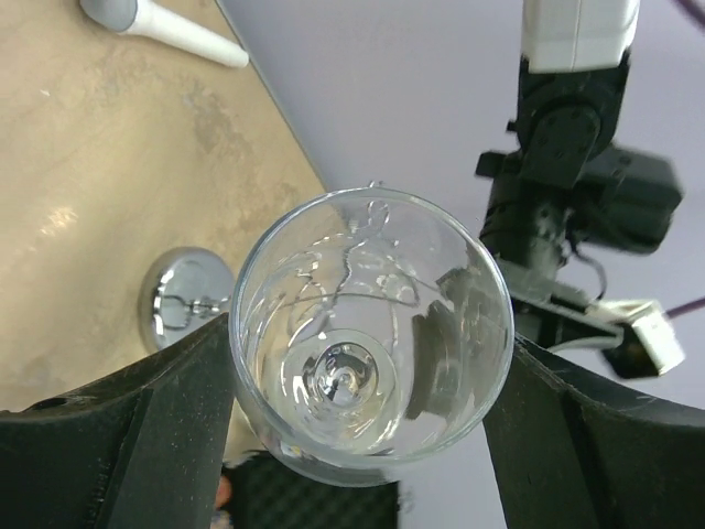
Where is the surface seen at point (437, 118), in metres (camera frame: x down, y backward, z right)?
(-0.261, -0.738, 0.131)

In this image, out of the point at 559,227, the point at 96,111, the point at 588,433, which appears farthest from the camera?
the point at 96,111

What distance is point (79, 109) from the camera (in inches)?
15.90

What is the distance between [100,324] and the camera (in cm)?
42.0

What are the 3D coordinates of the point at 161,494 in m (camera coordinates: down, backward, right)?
(0.043, -0.083, -0.039)

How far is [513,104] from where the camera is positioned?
27.04 inches

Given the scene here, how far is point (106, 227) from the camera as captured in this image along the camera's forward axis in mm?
427

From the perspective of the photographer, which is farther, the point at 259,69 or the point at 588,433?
the point at 259,69

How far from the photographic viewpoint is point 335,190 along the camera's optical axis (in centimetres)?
94.5

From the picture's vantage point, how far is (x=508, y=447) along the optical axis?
0.106 meters

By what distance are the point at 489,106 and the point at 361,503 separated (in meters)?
0.618

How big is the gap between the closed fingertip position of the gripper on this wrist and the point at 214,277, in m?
0.434

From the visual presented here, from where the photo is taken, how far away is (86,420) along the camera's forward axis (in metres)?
0.060

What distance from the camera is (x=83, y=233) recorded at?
1.330 feet

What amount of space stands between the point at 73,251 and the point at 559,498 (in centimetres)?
44.2

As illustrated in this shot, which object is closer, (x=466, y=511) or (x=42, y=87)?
(x=42, y=87)

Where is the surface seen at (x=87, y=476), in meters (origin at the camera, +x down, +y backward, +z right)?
(0.029, -0.061, -0.039)

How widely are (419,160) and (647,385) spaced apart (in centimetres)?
53.4

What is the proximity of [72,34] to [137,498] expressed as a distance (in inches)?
18.69

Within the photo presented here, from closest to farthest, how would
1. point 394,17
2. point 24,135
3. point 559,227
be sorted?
1. point 559,227
2. point 24,135
3. point 394,17

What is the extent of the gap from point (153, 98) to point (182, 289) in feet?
0.711

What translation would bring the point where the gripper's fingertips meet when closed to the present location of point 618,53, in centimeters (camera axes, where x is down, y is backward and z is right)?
(-13.7, -8.4, 14.2)

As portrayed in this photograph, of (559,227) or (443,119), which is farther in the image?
(443,119)

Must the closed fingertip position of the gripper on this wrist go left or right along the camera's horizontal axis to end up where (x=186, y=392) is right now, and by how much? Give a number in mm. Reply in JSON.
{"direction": "left", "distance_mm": 37}

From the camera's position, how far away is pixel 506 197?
0.315 metres

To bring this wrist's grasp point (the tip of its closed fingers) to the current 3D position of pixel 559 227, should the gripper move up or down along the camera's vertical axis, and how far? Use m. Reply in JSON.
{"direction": "up", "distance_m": 0.049}

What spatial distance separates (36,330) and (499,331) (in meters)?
0.405
